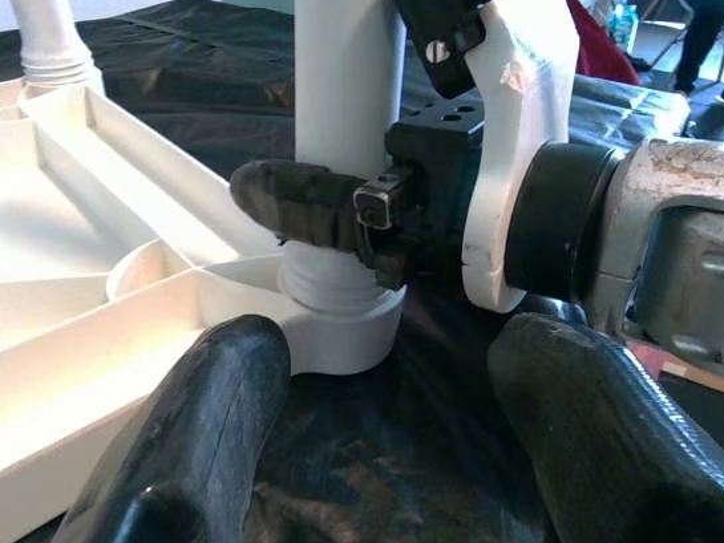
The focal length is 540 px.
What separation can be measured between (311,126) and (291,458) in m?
0.11

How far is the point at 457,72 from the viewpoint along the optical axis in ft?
0.44

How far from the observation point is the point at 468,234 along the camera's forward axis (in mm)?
145

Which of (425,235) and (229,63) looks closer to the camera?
(425,235)

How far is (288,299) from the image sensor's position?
18.9 centimetres

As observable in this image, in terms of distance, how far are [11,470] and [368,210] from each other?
0.11m

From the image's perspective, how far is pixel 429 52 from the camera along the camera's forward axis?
136 mm

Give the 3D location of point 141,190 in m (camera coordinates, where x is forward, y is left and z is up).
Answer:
(0.288, 0.119, 0.044)

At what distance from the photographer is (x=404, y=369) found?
20.5 cm

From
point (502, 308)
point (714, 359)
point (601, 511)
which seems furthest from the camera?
point (502, 308)

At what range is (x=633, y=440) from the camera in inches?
2.48

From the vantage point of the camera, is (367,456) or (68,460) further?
(367,456)

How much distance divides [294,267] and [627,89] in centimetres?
44.1

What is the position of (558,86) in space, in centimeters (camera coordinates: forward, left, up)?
(14.1, -5.1, 4.7)

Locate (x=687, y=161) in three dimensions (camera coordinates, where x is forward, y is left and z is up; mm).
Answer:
(127, -75, 26)

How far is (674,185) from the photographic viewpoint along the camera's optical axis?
0.12m

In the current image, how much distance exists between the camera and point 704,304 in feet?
0.40

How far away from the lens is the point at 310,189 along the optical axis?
163 millimetres

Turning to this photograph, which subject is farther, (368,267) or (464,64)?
(368,267)

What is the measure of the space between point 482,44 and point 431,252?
5.9cm

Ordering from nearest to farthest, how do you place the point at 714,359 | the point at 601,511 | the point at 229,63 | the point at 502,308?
the point at 601,511 < the point at 714,359 < the point at 502,308 < the point at 229,63

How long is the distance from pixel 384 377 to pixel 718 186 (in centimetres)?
12.3

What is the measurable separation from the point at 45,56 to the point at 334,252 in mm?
301
